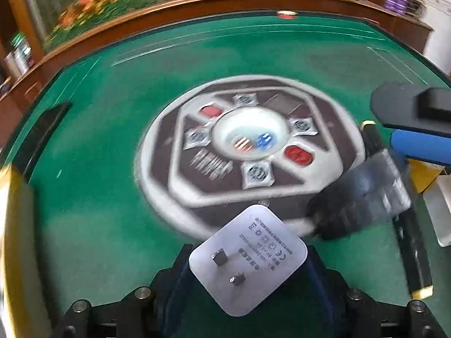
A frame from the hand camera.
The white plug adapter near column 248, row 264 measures 1.9 in across.
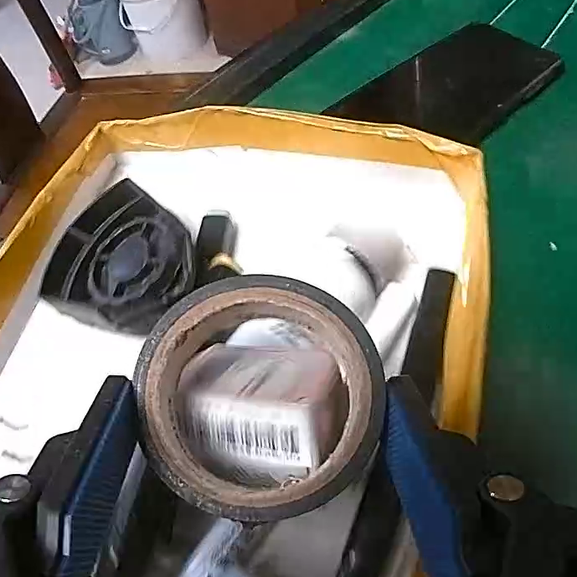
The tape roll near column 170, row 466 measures 2.2 in across.
